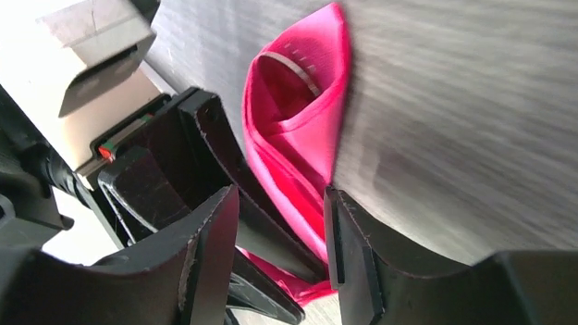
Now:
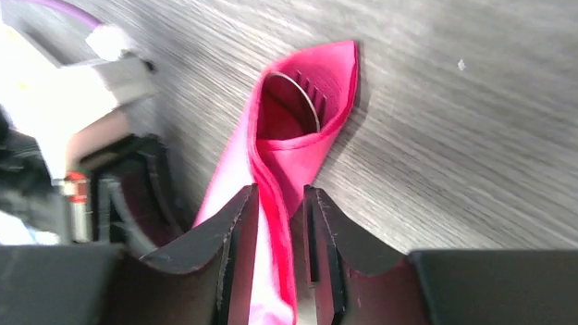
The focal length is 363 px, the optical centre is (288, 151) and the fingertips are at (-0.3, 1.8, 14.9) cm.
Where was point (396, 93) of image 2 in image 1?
[385, 32]
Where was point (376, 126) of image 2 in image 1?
[374, 75]
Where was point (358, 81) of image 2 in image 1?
[348, 36]
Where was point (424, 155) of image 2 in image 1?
[424, 99]
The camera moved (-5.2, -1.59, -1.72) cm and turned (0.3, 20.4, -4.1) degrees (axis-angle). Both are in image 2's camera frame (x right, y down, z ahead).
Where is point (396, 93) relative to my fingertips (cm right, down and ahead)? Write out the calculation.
In image 1: (385, 32)
Lens distortion: small
With the camera's turn undone = (385, 32) rotated by (-0.3, -20.4, 4.1) degrees = (261, 40)
Disparity in x = 261 - 396 = -135 px
Pixels from centre = 261 - 288 = -27 px
Depth = (focal length × move right - pixels from centre × move ahead) / disparity = (363 × (-5.2) - (-27) × (-1.72)) / (-135) = (-1887.6 - 46.44) / (-135) = -1934.04 / (-135) = 14.3 cm
Right of the camera = (x - centre x) × depth / focal length = (396 - 288) × 14.3 / 363 = 4.3 cm
Down from the camera = (y - centre y) × depth / focal length = (93 - 151) × 14.3 / 363 = -2.3 cm
From the fingertips = (right, down, depth) - fingertips = (4.3, -2.3, 14.3) - (-0.3, 1.8, 14.9) = (4.6, -4.1, -0.6) cm
Between the fingers? no
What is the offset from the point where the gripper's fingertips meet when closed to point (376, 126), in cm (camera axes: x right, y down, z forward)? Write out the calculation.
In image 1: (374, 75)
Lens distortion: small
With the camera's turn undone = (374, 75) rotated by (-0.3, -20.4, 4.1) degrees = (248, 80)
Disparity in x = 248 - 376 = -128 px
Pixels from centre = 248 - 288 = -40 px
Depth = (focal length × move right - pixels from centre × move ahead) / disparity = (363 × (-5.2) - (-40) × (-1.72)) / (-128) = (-1887.6 - 68.8) / (-128) = -1956.4 / (-128) = 15.3 cm
Right of the camera = (x - centre x) × depth / focal length = (376 - 288) × 15.3 / 363 = 3.7 cm
Down from the camera = (y - centre y) × depth / focal length = (126 - 151) × 15.3 / 363 = -1.1 cm
From the fingertips = (right, down, depth) - fingertips = (3.7, -1.1, 15.3) - (-0.3, 1.8, 14.9) = (4.0, -2.9, 0.4) cm
Between the fingers? no
